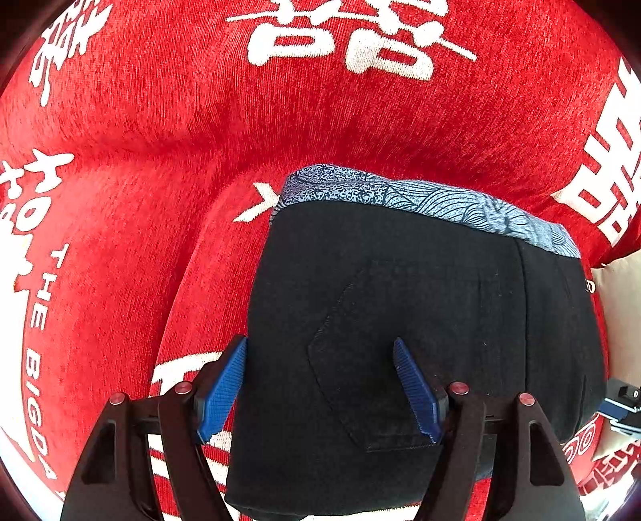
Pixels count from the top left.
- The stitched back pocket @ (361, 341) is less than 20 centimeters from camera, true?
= Yes.
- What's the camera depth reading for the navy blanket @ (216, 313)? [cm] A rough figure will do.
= Not found.
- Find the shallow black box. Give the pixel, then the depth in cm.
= Not in this picture.
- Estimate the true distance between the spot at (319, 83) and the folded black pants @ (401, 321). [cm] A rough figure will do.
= 18
